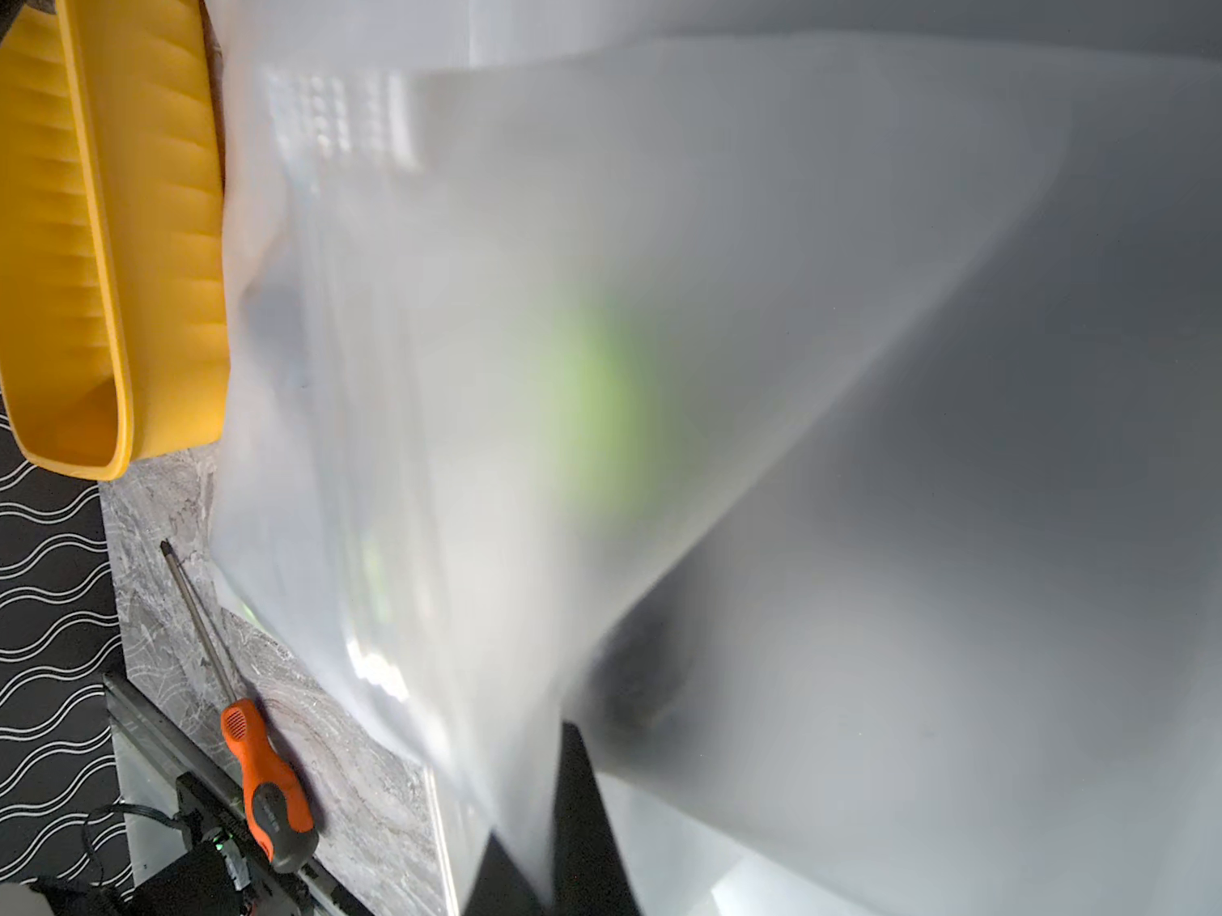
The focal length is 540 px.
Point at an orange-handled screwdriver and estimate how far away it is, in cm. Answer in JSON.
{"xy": [279, 816], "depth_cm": 34.4}
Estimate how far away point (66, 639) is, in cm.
57.1
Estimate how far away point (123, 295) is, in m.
0.265
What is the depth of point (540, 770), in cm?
8.0
